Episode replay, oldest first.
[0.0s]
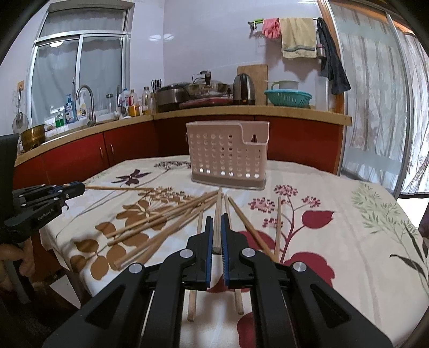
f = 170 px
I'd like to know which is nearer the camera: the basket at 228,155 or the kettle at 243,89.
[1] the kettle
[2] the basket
2
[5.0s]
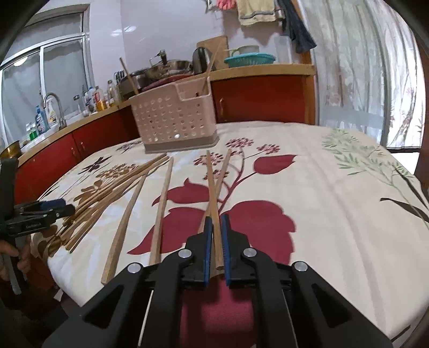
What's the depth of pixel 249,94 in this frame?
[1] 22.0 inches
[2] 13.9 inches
1
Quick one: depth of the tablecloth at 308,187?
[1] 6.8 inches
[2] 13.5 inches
1
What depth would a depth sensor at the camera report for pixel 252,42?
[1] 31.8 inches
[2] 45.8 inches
1
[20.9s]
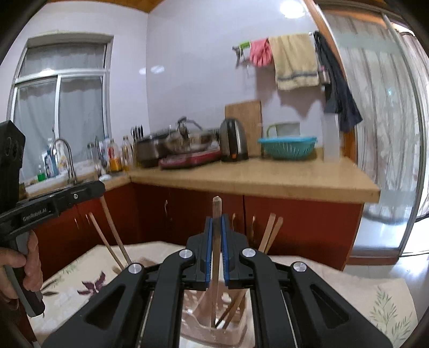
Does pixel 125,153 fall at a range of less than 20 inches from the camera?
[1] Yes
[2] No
2
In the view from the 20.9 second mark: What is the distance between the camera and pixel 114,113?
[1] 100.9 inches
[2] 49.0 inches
2
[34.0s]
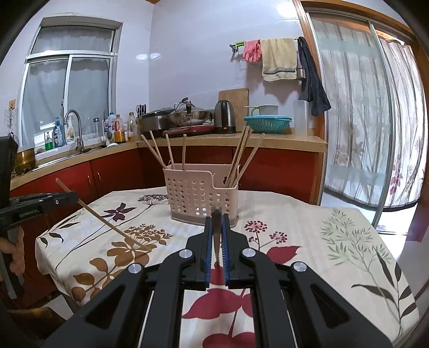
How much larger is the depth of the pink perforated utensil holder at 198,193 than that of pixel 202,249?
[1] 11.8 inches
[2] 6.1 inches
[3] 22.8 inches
1
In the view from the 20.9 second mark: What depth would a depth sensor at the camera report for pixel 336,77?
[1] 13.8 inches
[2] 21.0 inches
2
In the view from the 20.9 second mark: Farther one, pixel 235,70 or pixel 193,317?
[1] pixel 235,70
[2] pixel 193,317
1
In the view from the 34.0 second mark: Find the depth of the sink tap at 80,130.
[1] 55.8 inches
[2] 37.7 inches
2
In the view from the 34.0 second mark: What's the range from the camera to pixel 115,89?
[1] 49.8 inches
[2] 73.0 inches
1
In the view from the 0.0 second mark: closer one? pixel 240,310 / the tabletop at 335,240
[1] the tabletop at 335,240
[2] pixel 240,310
2
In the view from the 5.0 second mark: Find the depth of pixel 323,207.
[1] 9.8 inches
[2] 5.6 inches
2
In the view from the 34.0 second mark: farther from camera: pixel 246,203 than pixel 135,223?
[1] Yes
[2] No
1
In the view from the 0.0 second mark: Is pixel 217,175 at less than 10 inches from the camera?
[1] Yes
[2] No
2
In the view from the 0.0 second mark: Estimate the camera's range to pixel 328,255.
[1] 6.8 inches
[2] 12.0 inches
1
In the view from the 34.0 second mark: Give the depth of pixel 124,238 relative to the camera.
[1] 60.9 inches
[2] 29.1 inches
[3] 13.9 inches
3
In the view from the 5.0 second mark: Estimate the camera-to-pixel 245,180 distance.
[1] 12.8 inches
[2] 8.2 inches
2
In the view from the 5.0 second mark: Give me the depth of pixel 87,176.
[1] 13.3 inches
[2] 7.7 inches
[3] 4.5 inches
1
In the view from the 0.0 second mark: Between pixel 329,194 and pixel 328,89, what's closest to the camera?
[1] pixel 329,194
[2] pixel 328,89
1
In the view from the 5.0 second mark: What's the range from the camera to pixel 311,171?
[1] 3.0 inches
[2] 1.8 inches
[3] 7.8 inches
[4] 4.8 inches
3
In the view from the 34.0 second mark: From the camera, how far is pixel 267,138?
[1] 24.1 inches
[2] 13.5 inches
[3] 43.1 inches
1
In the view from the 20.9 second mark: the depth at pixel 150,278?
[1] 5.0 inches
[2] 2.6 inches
2
